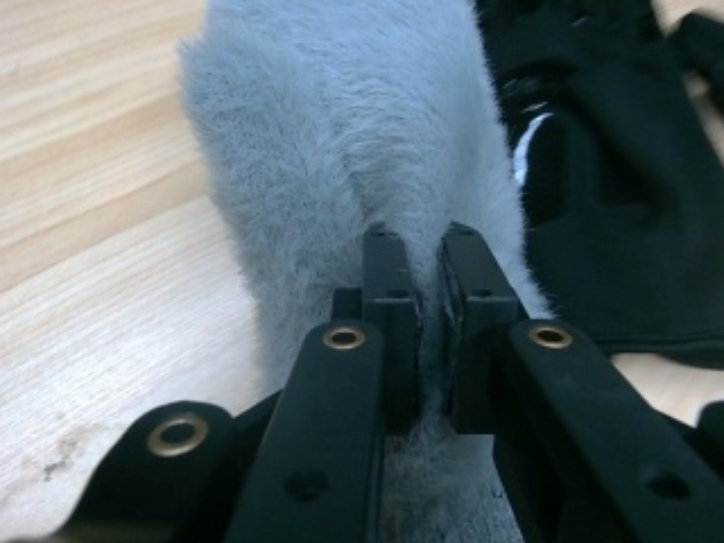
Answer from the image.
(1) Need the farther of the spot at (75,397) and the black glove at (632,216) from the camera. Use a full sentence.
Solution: Of the spot at (75,397) and the black glove at (632,216), the more remote from the camera is the black glove at (632,216).
